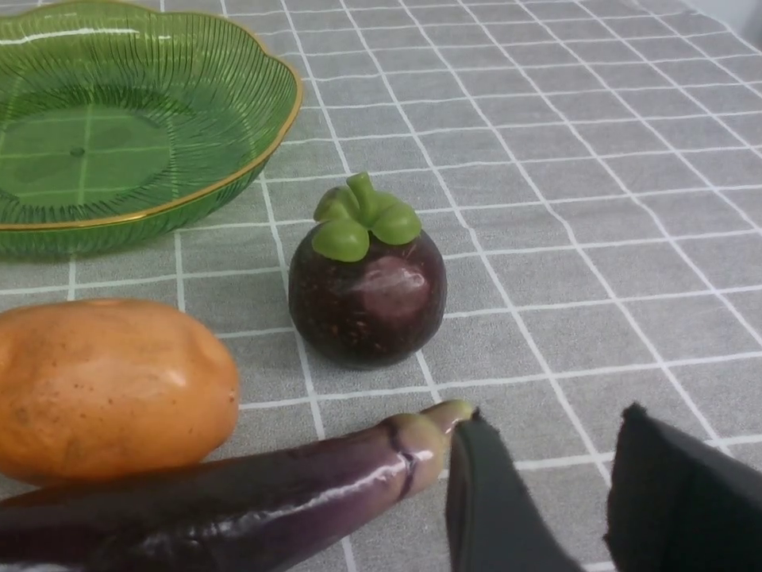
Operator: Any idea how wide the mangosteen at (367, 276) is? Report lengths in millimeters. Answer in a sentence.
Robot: The width of the mangosteen at (367, 276) is 60 millimeters.
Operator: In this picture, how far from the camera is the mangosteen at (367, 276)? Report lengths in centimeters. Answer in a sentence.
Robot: From where the picture was taken, the mangosteen at (367, 276) is about 24.9 centimeters away.
